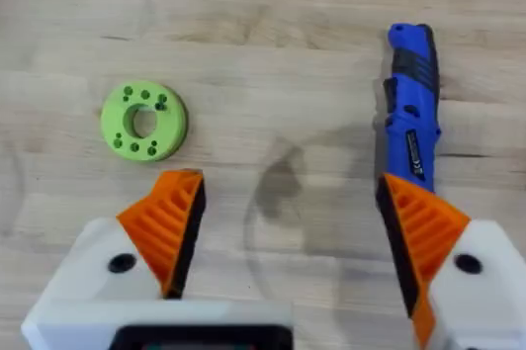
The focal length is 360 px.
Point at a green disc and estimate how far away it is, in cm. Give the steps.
Position in the image: (139, 94)
Edge pixels: (101, 121), (186, 121)
Apparent size = 186 - 101 = 85 px
Physical size: about 9.1 cm
Depth = focal length * physical size / apparent size = 360 * 9.1 / 85 = 38.5 cm
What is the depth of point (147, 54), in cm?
40.6
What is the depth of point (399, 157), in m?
0.355
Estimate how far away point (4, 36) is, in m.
0.415
